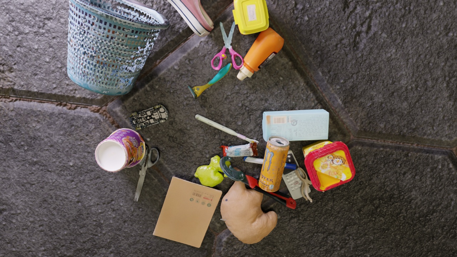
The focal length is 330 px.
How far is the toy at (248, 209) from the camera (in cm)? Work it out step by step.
Edges: (227, 191), (266, 236)
Physical span ≈ 16.9 cm
Span in pixels = √((266 - 227)² + (236 - 191)²) = 60 px
Depth = focal length · physical span / span in pixels = 330 · 16.9 / 60 = 92.9 cm
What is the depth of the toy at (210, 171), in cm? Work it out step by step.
Edges: (194, 176), (220, 158)
Physical span ≈ 8.8 cm
Span in pixels = √((220 - 194)² + (176 - 158)²) = 32 px
Depth = focal length · physical span / span in pixels = 330 · 8.8 / 32 = 90.8 cm
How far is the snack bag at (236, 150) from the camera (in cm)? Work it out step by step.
Edges: (222, 151), (257, 149)
Physical span ≈ 9.6 cm
Span in pixels = √((257 - 222)² + (151 - 149)²) = 35 px
Depth = focal length · physical span / span in pixels = 330 · 9.6 / 35 = 90.5 cm
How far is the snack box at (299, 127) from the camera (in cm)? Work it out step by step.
Edges: (262, 126), (328, 124)
Physical span ≈ 18.0 cm
Span in pixels = √((328 - 262)² + (126 - 124)²) = 66 px
Depth = focal length · physical span / span in pixels = 330 · 18.0 / 66 = 90.0 cm
